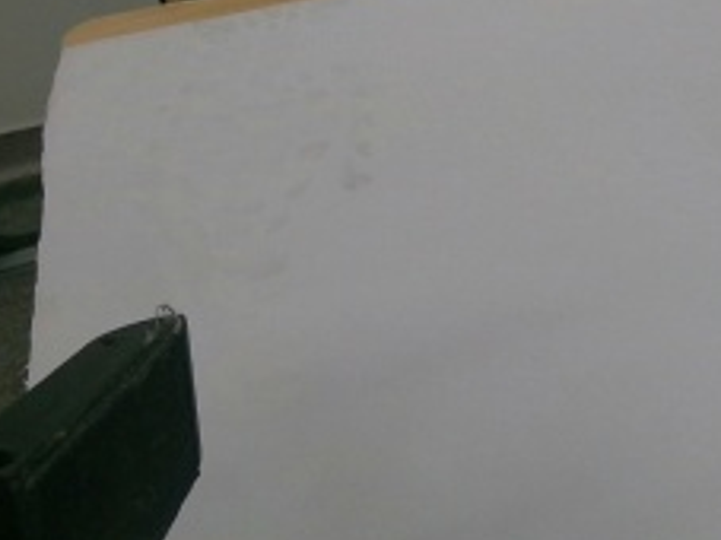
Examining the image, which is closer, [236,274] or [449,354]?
[449,354]

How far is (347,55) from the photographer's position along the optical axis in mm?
354

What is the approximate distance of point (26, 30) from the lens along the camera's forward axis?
4.327 feet

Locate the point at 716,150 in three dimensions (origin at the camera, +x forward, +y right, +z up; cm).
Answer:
(26.3, 14.1, 4.7)

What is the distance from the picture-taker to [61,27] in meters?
1.333

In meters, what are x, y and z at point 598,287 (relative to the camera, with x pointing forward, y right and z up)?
(0.219, 0.078, -0.006)

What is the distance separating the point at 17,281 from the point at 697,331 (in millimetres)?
1206

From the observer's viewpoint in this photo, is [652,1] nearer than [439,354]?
No

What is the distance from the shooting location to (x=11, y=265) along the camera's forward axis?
1.236 meters

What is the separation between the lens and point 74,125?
0.332 meters

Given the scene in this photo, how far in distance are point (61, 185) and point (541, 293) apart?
7.93 inches

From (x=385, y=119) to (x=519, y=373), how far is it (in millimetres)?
149

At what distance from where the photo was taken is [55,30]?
4.371ft

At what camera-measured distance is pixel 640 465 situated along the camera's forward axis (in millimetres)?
171

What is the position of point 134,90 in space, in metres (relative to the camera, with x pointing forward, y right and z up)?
(0.351, -0.109, 0.087)

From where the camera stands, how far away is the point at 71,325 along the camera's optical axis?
9.29 inches

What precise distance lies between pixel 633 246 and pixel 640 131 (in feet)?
0.234

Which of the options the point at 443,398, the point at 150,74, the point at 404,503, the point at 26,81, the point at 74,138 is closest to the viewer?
the point at 404,503

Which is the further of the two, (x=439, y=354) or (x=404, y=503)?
(x=439, y=354)

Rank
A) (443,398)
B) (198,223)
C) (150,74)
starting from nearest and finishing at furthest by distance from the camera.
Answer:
1. (443,398)
2. (198,223)
3. (150,74)

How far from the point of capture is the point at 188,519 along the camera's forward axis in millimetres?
179

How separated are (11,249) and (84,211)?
1104 millimetres

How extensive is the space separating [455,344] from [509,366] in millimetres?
18
